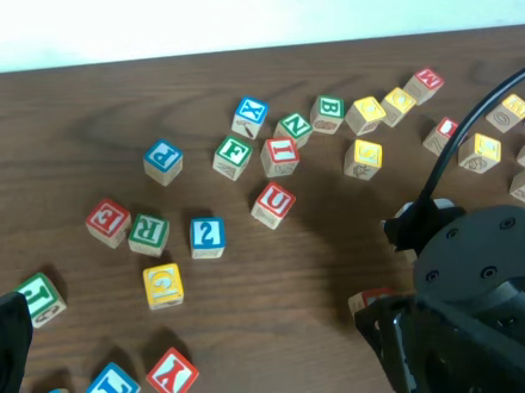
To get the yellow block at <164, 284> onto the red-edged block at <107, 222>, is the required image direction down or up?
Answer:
up
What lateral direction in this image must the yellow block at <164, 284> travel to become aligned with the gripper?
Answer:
right
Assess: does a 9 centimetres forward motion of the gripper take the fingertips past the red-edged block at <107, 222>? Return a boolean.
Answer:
false
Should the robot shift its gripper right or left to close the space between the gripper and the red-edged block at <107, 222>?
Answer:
left
